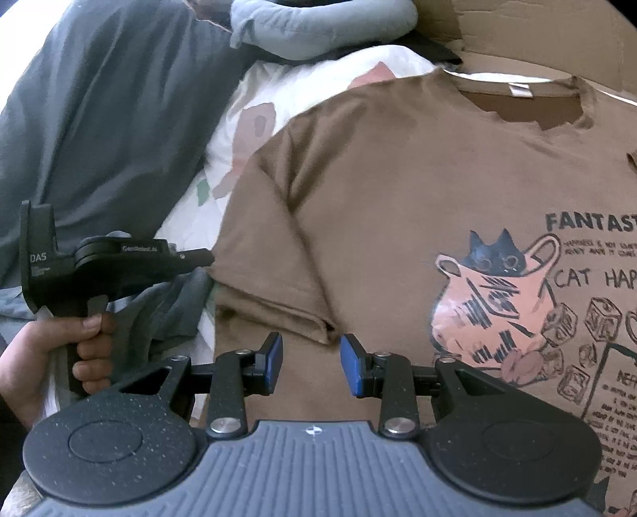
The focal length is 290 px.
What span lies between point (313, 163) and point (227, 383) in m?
0.251

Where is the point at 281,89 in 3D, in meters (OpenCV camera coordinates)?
(-0.044, -0.243, 0.343)

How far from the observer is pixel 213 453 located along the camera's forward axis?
0.045m

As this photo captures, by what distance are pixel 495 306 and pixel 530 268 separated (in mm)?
39

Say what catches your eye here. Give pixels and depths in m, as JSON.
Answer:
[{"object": "brown T-shirt", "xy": [398, 179], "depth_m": 0.242}]

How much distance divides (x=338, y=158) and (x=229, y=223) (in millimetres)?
129

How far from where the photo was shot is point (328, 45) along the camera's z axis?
0.329 metres

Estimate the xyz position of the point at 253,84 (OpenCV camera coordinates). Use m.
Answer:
(-0.093, -0.287, 0.385)

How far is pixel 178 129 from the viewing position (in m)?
0.365

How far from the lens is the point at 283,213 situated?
26.7 centimetres

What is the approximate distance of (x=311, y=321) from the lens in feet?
0.695

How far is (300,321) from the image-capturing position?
0.707ft

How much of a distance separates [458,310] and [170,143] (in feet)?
1.364

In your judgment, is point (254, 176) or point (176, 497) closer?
point (176, 497)

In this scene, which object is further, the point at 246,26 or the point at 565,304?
the point at 246,26

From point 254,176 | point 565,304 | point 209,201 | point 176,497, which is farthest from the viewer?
point 209,201

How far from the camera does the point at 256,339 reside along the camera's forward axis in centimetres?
22.7

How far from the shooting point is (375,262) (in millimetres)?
218
